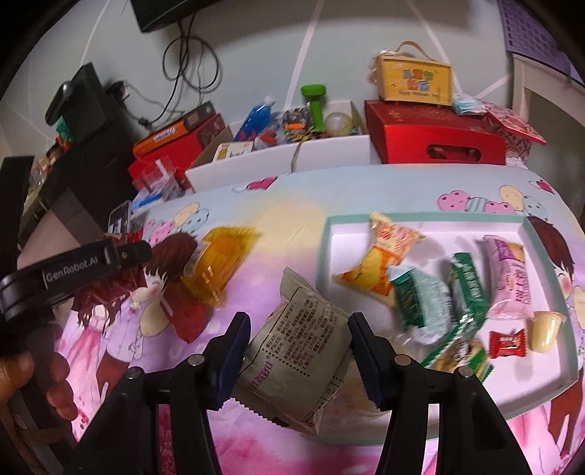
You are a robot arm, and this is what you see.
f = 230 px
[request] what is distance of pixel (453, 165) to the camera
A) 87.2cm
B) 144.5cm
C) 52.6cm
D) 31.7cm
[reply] D) 31.7cm
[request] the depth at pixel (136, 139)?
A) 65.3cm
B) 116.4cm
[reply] A) 65.3cm
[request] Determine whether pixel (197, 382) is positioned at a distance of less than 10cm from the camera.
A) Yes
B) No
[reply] A) Yes
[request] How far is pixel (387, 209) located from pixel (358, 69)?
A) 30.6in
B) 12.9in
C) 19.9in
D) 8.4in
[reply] C) 19.9in
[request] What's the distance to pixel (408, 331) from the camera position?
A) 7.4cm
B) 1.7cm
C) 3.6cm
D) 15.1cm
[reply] D) 15.1cm
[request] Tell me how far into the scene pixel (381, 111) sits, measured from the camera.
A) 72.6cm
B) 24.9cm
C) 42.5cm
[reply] C) 42.5cm
